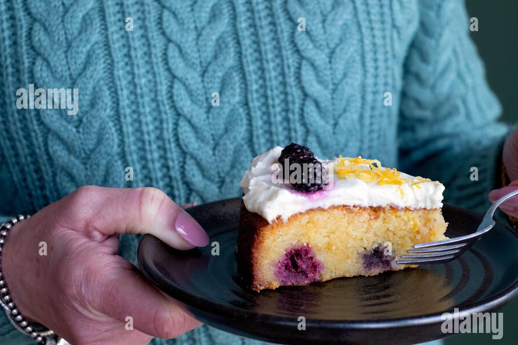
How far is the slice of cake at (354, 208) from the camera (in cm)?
66.5
